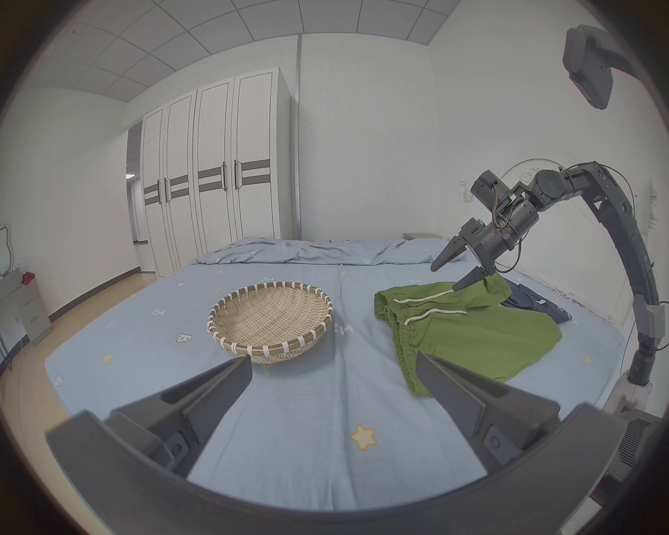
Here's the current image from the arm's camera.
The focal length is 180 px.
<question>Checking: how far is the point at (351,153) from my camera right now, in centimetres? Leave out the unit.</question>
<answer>165.1</answer>
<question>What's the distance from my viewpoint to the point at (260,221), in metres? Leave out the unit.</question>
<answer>1.373</answer>
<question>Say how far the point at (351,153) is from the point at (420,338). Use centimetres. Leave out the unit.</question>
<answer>185.3</answer>
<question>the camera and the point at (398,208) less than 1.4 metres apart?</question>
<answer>nope</answer>
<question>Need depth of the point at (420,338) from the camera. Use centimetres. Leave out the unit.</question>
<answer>35.2</answer>
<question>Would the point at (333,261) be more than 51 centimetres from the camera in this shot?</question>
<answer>yep</answer>
